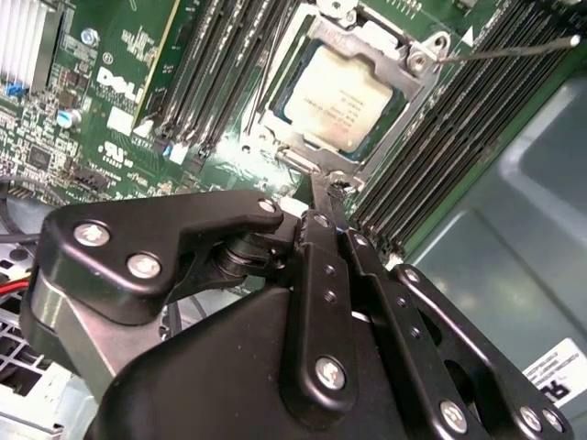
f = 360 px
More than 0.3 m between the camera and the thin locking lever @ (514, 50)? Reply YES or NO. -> NO
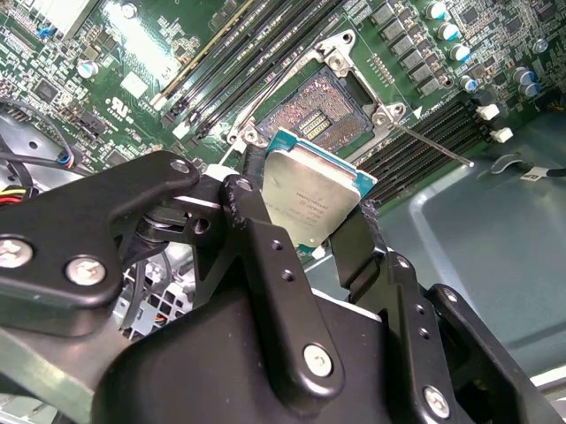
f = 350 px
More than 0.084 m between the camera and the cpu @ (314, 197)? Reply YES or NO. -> YES
